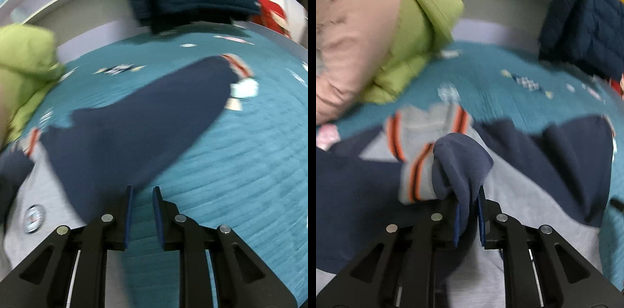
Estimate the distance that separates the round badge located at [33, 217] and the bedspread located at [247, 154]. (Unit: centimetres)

33.3

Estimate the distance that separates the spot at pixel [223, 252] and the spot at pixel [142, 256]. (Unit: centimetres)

10.4

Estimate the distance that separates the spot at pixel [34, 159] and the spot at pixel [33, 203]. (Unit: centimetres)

10.1

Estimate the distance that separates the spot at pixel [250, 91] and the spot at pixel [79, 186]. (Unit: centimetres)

35.1

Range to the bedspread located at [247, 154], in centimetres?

16.9

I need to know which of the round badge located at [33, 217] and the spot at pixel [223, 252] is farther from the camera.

round badge located at [33, 217]

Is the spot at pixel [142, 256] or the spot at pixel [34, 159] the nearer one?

spot at pixel [142, 256]

